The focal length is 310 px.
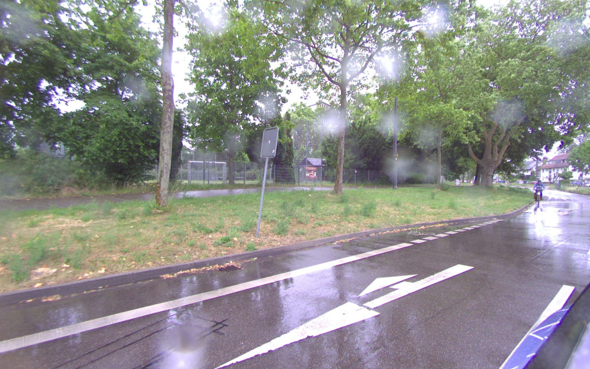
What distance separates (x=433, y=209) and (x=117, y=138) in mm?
14025

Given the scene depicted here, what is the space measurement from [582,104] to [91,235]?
3055 centimetres

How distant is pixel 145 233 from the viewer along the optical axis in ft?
20.8

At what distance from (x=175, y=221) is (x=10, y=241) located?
291 centimetres

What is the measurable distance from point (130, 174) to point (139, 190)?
5.14ft

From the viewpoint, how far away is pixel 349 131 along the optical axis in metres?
28.9

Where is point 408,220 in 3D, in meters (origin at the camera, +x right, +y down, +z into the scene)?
(3.84, 1.18, 10.48)

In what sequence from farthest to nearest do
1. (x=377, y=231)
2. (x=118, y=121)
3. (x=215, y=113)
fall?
(x=215, y=113), (x=118, y=121), (x=377, y=231)

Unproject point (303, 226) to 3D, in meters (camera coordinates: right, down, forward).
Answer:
(0.23, 1.10, 8.48)

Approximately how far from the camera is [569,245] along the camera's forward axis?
7329mm

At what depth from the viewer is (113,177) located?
14.6m

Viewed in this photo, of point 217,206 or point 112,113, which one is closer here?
point 217,206

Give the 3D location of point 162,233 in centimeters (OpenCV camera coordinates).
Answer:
(-276, 98, 641)

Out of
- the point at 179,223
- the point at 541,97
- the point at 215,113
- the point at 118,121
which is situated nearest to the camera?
the point at 179,223

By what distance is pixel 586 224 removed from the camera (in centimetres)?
1088

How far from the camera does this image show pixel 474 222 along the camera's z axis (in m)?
12.6

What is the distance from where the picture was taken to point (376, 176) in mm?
31752

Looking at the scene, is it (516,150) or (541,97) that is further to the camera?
(516,150)

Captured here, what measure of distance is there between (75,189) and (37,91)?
462 centimetres

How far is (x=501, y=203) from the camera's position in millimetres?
17594

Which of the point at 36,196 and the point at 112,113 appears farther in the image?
the point at 112,113

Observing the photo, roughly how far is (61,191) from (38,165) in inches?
53.1

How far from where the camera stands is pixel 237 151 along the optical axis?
2188 centimetres
